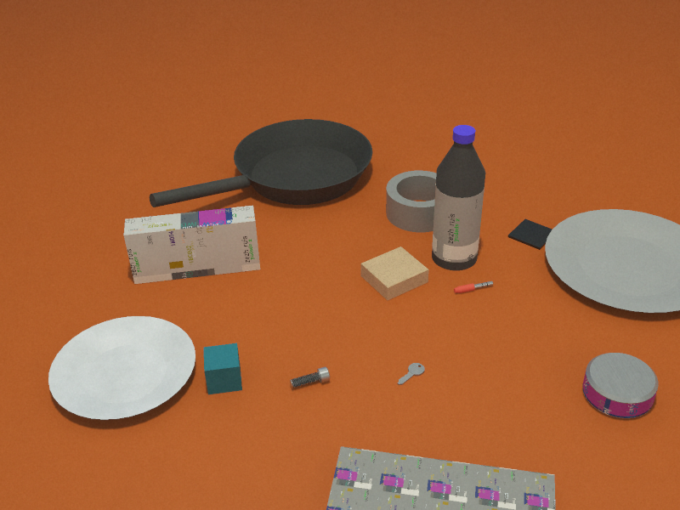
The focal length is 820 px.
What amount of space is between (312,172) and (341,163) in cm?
5.7

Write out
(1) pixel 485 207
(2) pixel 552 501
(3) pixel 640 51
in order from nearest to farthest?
(2) pixel 552 501 < (1) pixel 485 207 < (3) pixel 640 51

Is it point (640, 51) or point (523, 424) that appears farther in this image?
point (640, 51)

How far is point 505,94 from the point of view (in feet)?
5.501

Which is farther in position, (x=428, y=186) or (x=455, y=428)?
(x=428, y=186)

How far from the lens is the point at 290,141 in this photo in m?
1.518

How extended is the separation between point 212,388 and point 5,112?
3.058 feet

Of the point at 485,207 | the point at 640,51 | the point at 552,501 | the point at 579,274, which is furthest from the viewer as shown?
the point at 640,51

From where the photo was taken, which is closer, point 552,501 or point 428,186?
point 552,501

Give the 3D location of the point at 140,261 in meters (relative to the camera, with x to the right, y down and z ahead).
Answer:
(-0.289, 0.009, 1.195)

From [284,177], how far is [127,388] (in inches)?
20.66

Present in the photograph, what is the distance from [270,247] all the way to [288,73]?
0.625 metres

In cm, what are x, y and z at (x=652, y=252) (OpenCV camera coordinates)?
(47.2, -0.3, 124.4)

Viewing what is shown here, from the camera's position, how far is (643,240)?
1.270 meters

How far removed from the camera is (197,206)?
137.9cm

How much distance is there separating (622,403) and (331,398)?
349 millimetres

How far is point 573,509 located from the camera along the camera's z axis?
0.894 metres

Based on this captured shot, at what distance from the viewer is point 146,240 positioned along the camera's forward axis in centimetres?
117.5

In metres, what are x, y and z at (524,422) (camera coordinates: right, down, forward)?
(0.223, 0.202, 0.992)

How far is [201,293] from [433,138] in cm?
57.7

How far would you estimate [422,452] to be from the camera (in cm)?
96.0

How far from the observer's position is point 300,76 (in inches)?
69.58

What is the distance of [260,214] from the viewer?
1355mm
